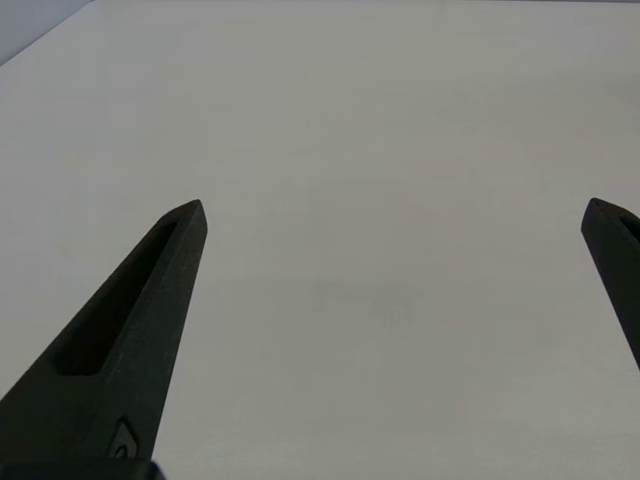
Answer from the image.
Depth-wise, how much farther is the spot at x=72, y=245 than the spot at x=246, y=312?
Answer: Around 4.0 centimeters.
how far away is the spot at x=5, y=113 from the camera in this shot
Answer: Around 40.1 centimeters.
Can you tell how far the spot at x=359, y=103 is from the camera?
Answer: Around 39.4 centimeters.
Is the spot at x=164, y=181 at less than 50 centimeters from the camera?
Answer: Yes.
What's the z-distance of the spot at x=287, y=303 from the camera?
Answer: Around 24.3 centimeters.
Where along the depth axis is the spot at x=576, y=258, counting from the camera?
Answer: Around 25.3 centimeters.
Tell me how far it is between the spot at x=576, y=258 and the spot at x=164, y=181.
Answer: Around 24.6 centimeters.
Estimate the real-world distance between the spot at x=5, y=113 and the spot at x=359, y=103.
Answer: Around 27.1 centimeters.
